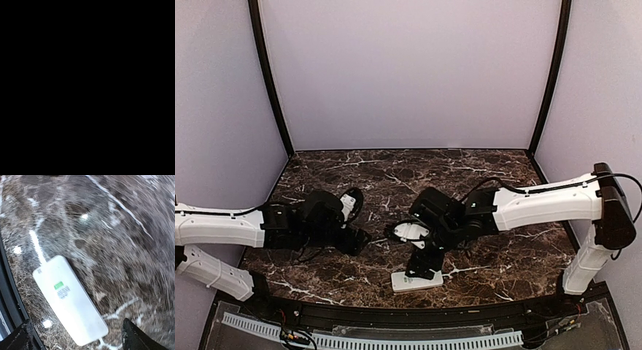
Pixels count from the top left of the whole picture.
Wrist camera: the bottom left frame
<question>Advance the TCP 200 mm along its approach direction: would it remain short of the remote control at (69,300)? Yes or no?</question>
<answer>no</answer>
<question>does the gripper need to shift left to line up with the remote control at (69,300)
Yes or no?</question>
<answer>yes</answer>
